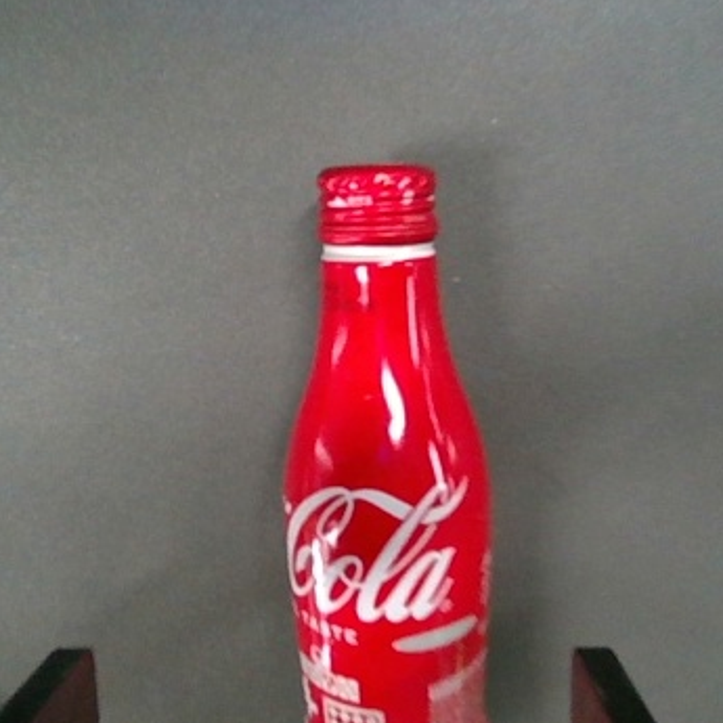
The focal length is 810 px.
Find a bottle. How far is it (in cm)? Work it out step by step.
Pixel: (388, 510)
Edges: (286, 526), (489, 526)
Apparent size = 489 − 286 = 203 px
Real size ≈ 4.9 cm
Depth = focal length × real size ÷ apparent size = 810 × 4.9 ÷ 203 = 19.6 cm
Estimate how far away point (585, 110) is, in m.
0.208
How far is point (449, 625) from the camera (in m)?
0.189
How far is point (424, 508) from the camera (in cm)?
17.9
